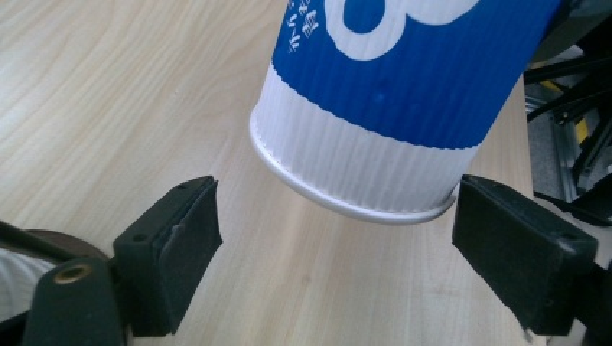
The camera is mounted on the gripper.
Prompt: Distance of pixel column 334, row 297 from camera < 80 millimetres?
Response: No

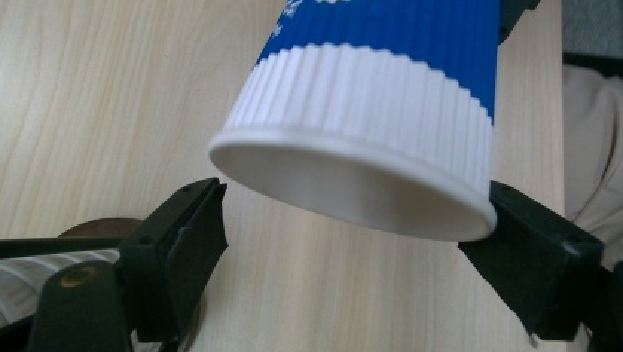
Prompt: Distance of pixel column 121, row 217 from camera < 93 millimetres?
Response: No

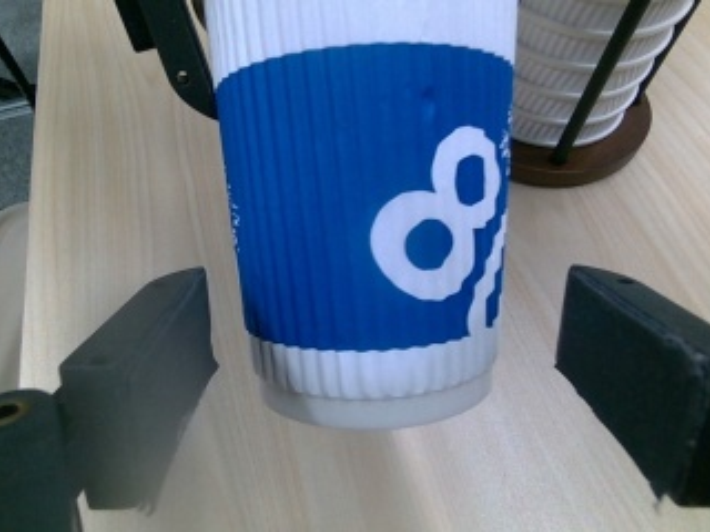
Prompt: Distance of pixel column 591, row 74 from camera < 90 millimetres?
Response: No

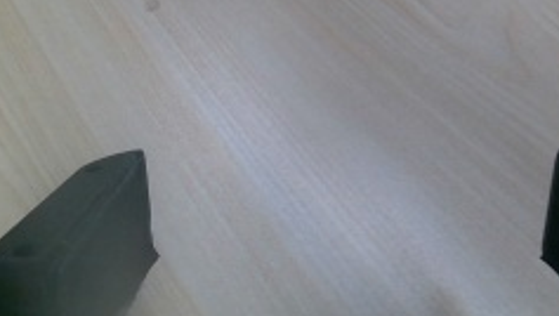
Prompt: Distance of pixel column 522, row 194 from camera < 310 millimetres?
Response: Yes

